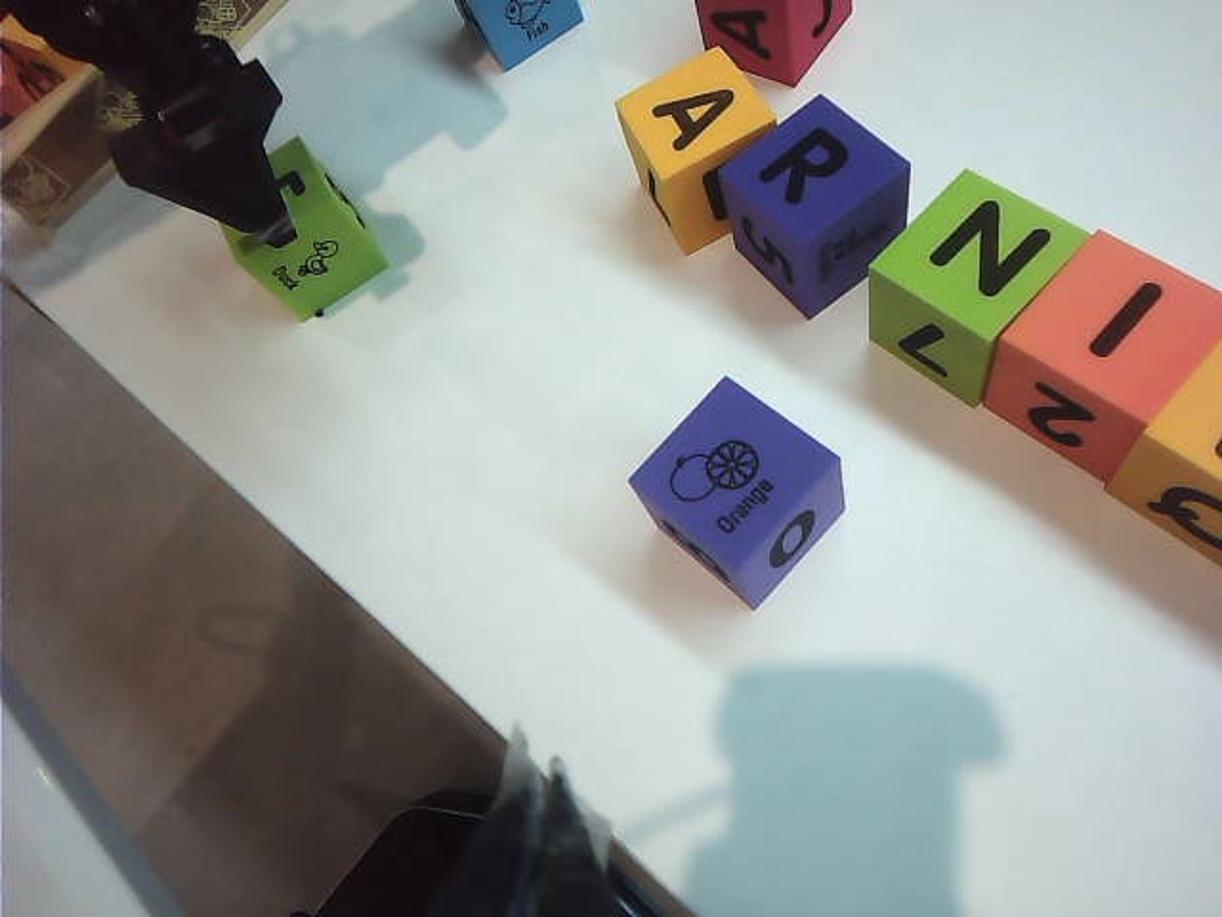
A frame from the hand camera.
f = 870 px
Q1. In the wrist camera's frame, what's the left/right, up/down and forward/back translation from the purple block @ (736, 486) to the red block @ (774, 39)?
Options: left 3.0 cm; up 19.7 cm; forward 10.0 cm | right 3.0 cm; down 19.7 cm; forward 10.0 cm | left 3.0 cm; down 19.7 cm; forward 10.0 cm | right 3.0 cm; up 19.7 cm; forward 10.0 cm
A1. right 3.0 cm; up 19.7 cm; forward 10.0 cm

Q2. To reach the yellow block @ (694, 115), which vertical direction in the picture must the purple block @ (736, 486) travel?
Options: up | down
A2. up

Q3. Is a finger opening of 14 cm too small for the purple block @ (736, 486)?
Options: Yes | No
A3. No

